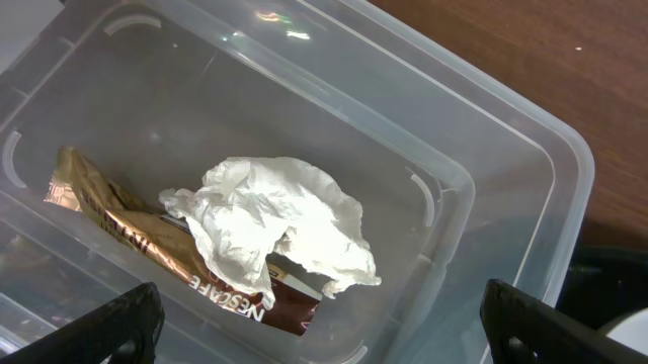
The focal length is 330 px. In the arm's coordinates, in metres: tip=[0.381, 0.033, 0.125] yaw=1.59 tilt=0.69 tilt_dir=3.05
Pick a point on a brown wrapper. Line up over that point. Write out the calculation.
Brown wrapper: at (145, 229)
Spot straight below the gripper: (306, 277)
Error right in the picture ~ -0.093 m
Error up in the picture ~ 0.028 m
Picture right, in the arm's axes = (cos(yaw), sin(yaw)) = (cos(1.59), sin(1.59)) = (-0.019, 1.000)
Picture up, in the arm's axes = (-sin(yaw), cos(yaw)) = (-1.000, -0.019)
Move = error right * picture right + error up * picture up = -0.093 * (-0.019, 1.000) + 0.028 * (-1.000, -0.019) = (-0.026, -0.094) m
Goal = tip + move = (0.381, 0.033) + (-0.026, -0.094) = (0.355, -0.061) m
Length of the move = sqrt((-0.026)**2 + (-0.094)**2) = 0.098 m
Lined up to begin with (within 0.02 m)? 0.098 >= 0.02, so no
